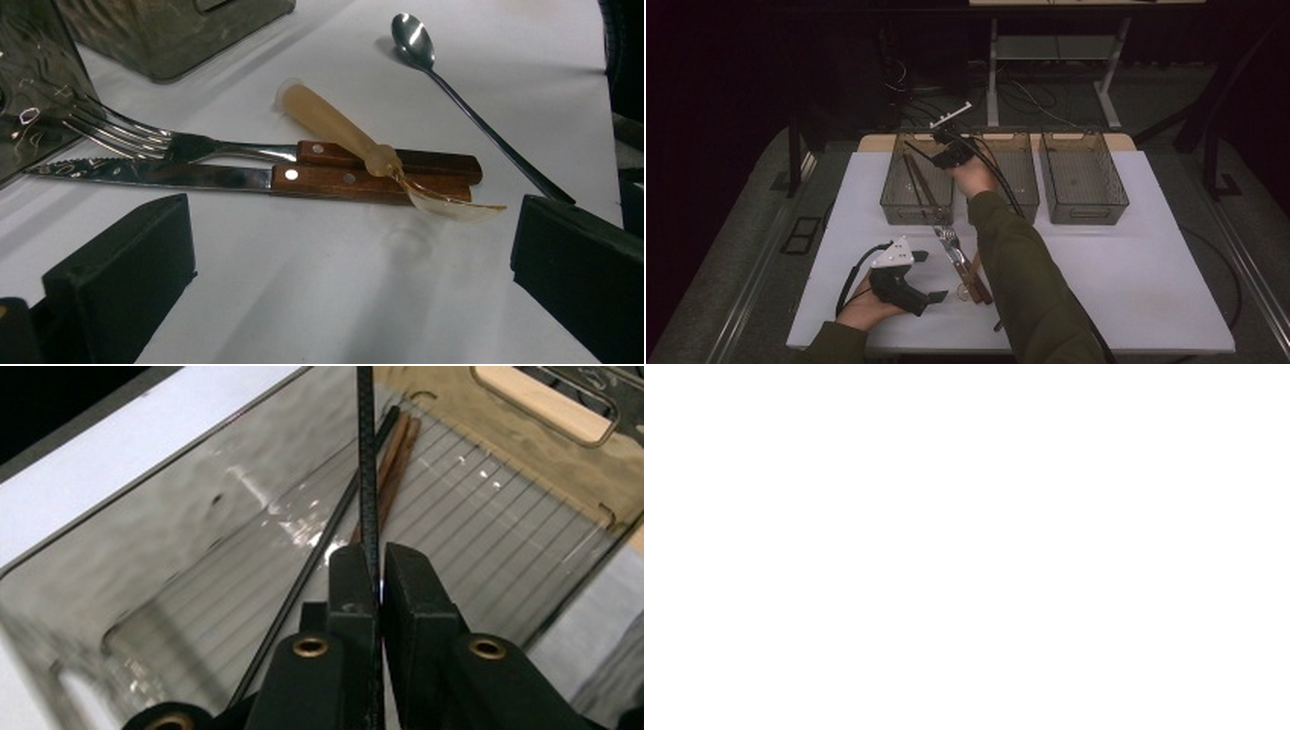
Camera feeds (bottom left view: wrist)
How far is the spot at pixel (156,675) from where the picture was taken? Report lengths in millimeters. About 220 mm from the camera.
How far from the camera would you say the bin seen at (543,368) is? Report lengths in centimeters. About 21.4 cm.
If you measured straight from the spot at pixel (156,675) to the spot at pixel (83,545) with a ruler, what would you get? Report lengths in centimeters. Best guess: 7.7 cm.
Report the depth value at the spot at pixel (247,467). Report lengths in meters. Looks like 0.224 m.
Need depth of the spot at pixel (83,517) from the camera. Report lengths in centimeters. The spot at pixel (83,517) sits about 17.6 cm away.
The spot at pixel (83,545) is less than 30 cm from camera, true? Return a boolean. True
